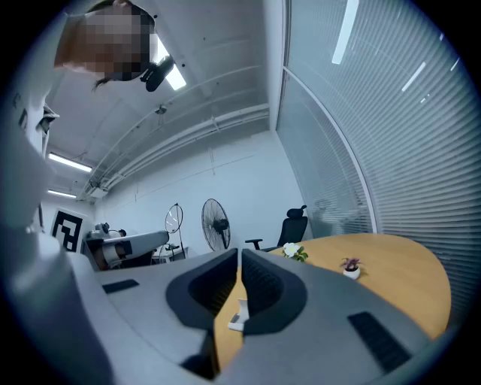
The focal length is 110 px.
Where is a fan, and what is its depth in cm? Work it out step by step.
Location: (216, 226)
Edge pixels: (203, 226), (228, 221)
Apparent size = √((228 - 203)² + (226 - 221)²) = 25 px
True size ≈ 36.5 cm
Distance from the camera = focal length × true size / apparent size = 110 × 36.5 / 25 = 160.6 cm
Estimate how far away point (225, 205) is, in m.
2.027
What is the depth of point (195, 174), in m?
2.280
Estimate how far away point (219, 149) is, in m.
2.317
